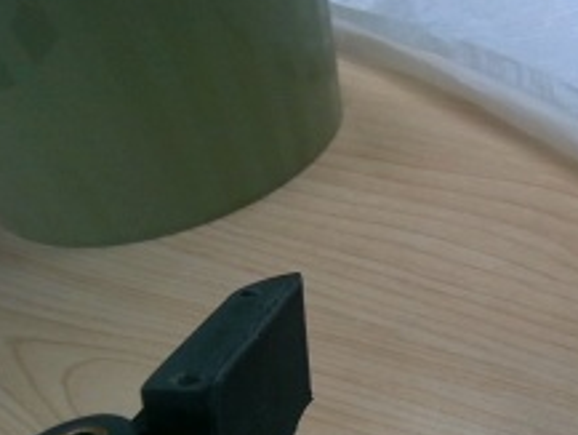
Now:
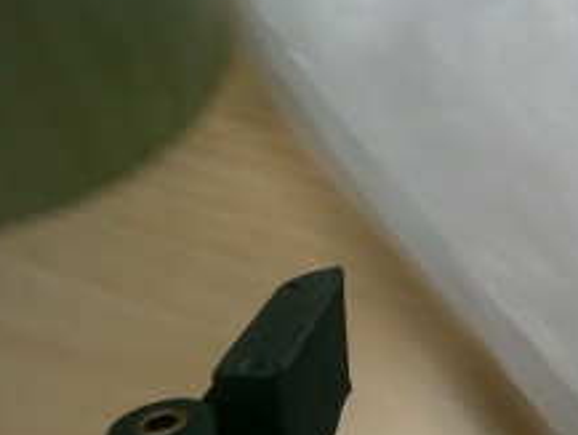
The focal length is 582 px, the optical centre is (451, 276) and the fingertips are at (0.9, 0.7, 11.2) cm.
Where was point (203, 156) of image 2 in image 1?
[326, 181]
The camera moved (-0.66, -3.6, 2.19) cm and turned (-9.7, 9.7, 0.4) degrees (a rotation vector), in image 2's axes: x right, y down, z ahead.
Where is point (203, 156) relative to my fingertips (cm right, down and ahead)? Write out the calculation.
In image 1: (326, 181)
Lens distortion: small
Without the rotation = (326, 181) rotated by (9.7, -9.7, -0.4) degrees = (208, 69)
Disparity in y = 69 - 156 = -87 px
Pixels from centre = 69 - 276 = -207 px
Depth = (focal length · move down - pixels from centre · move ahead) / disparity = (582 · (-3.6) - (-207) · 2.19) / (-87) = (-2095.2 - (-453.33)) / (-87) = -1641.87 / (-87) = 18.9 cm
Right of the camera = (x - centre x) · depth / focal length = (203 - 451) · 18.9 / 582 = -8.1 cm
Down from the camera = (y - centre y) · depth / focal length = (156 - 276) · 18.9 / 582 = -3.9 cm
From the fingertips = (right, down, depth) - fingertips = (-8.1, -3.9, 18.9) - (0.9, 0.7, 11.2) = (-9.0, -4.6, 7.7) cm
Would the fingertips close on that exact spot? no
